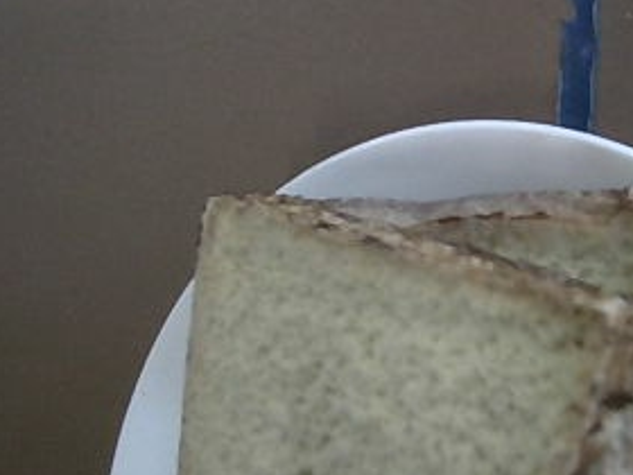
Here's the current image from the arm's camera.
What's the difference between how far pixel [172, 50] is and how far pixel [358, 100] is from the camera?
Close to 5.0 cm.

How far apart, point to point, are pixel [288, 406] and pixel [200, 340]?
approx 2.8 cm

how far away is pixel [358, 100] from pixel [500, 64]
They're about 4.4 cm apart.

Range to pixel [337, 136]?
About 28.2 cm from the camera.

which is deeper pixel [288, 406] or pixel [500, 64]
Looks like pixel [500, 64].

